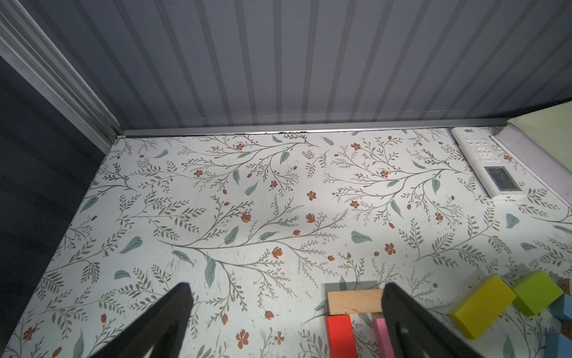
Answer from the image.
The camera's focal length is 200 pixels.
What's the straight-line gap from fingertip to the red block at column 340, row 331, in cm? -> About 20.0 cm
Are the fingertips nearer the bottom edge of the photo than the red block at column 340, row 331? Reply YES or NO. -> NO
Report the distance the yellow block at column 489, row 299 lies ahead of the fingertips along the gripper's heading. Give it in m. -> About 0.103 m
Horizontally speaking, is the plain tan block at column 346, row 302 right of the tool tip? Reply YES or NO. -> YES
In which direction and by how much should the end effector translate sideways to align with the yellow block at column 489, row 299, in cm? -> Right 26.5 cm
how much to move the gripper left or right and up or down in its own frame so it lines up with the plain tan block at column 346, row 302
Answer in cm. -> Right 7.8 cm; down 16.0 cm
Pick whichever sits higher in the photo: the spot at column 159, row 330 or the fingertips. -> The fingertips
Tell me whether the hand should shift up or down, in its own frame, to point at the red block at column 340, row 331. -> Down
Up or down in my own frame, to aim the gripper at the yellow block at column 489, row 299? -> Down
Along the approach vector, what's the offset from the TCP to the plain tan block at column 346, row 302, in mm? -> About 99 mm
